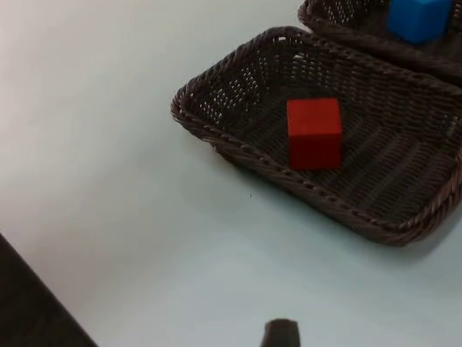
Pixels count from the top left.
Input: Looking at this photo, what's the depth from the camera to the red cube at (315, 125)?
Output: 19.7in
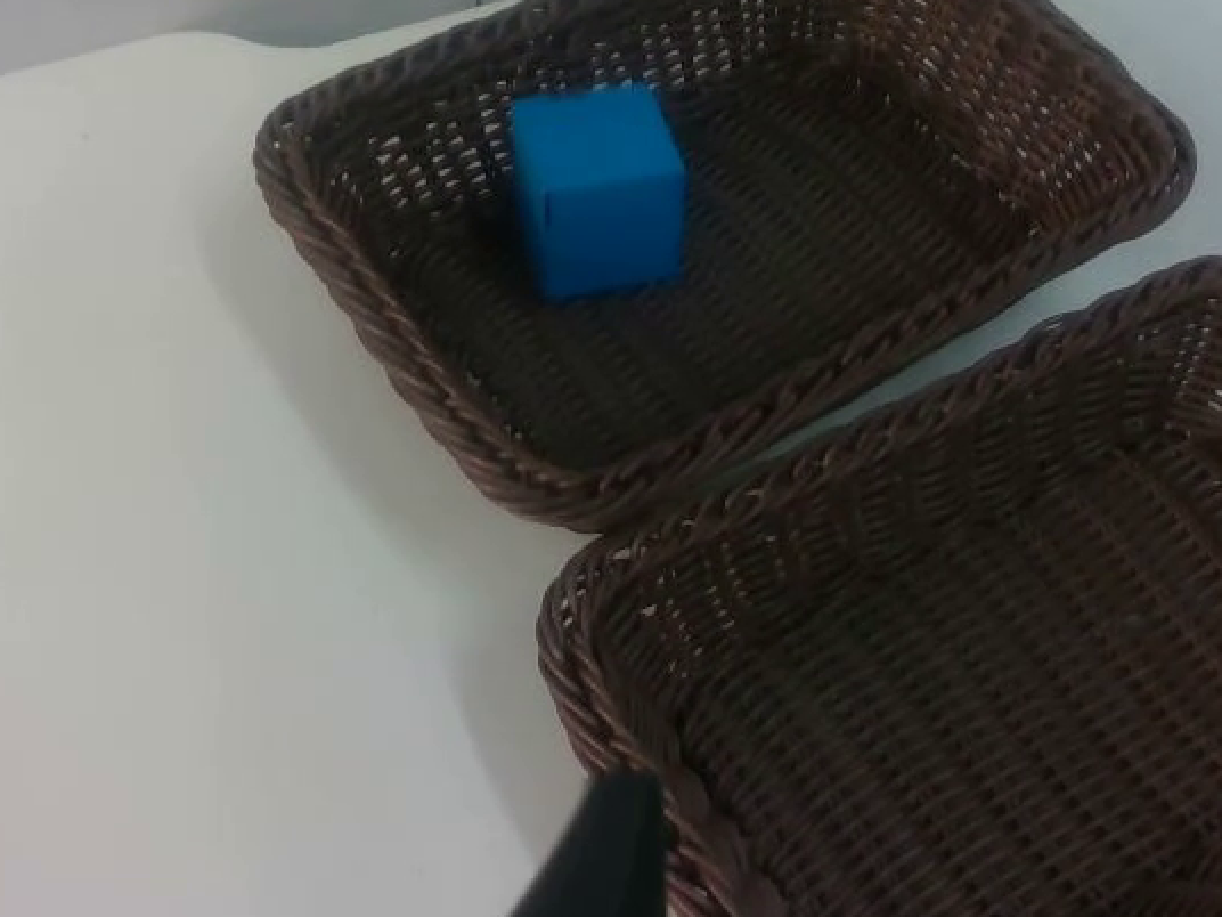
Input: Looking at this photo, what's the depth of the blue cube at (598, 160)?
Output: 18.4in
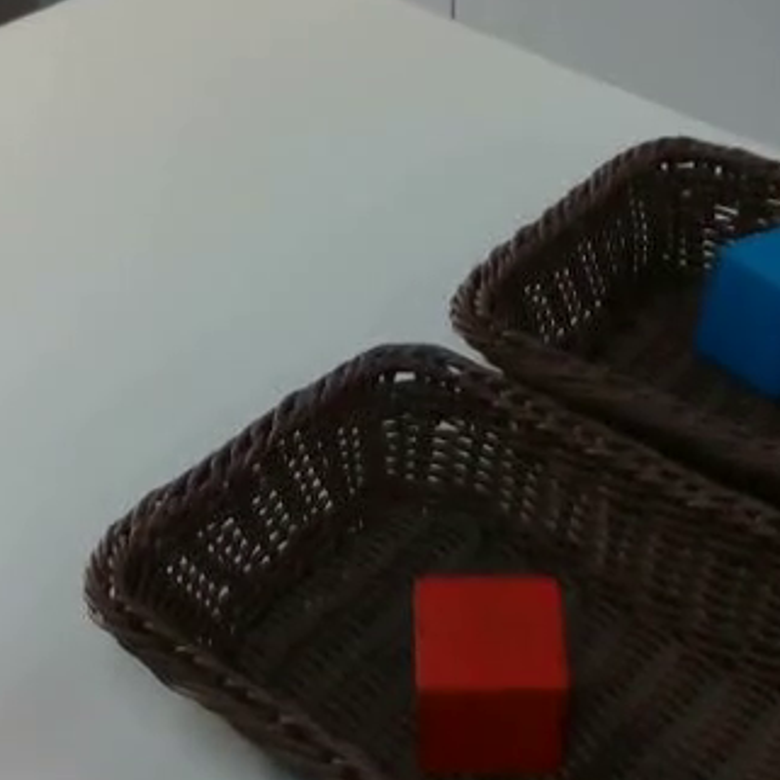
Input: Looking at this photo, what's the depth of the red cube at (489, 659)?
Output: 19.1in
